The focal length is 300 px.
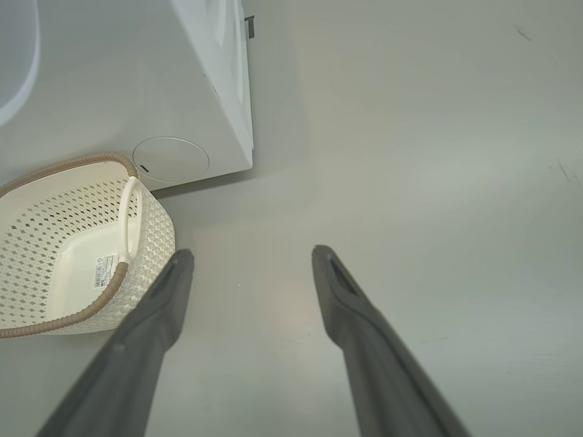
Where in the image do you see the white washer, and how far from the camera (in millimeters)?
(109,91), 327 millimeters

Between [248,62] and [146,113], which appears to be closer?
[146,113]

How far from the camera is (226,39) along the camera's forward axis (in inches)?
18.27

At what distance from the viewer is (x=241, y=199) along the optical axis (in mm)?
512

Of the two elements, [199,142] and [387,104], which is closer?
[199,142]

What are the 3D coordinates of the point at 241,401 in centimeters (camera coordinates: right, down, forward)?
(-6.4, 23.8, 36.7)

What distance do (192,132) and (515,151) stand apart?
461mm

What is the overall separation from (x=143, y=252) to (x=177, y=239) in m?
0.15

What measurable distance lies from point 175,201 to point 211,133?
0.18 metres

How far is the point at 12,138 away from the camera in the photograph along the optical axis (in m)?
0.36

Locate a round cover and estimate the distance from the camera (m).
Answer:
[170, 159], 0.443 m

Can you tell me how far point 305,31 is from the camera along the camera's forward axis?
2.247ft

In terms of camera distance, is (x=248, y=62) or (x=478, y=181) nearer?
(x=478, y=181)

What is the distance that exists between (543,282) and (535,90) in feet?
1.03

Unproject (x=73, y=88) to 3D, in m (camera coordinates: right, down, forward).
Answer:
(-0.243, -0.147, 0.315)

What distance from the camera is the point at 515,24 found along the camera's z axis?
23.17 inches

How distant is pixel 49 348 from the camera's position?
1.443 feet

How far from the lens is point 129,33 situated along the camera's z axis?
279 millimetres

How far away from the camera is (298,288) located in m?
0.43
